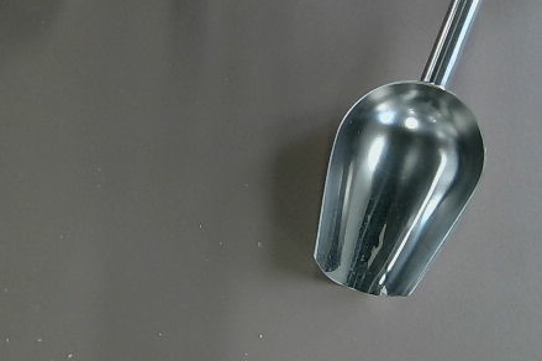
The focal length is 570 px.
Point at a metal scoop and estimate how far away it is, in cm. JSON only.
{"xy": [405, 166], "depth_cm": 37.9}
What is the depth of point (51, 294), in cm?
39.9
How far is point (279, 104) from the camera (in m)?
0.41
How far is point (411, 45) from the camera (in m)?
0.41
